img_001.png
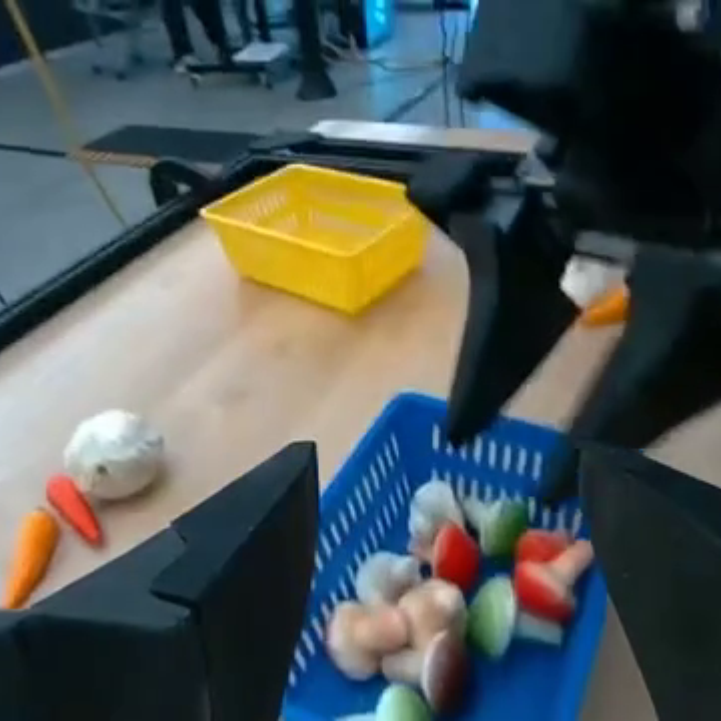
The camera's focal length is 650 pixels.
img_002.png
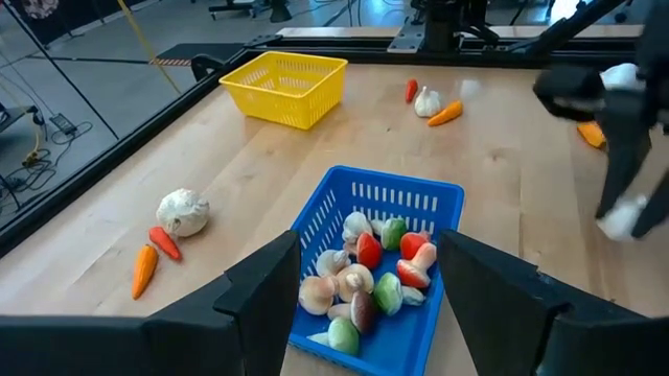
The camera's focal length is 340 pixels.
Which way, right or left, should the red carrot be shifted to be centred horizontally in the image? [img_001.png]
right
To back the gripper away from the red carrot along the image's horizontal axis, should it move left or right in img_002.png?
right
